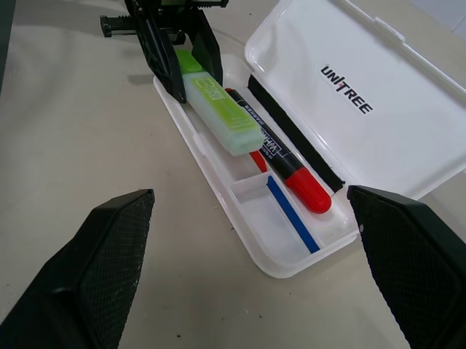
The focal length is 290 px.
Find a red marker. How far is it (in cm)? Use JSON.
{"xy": [295, 174], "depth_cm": 20.0}
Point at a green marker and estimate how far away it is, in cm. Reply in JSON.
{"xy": [237, 131], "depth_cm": 18.9}
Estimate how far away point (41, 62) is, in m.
0.228
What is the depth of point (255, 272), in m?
0.171
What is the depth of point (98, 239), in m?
0.063
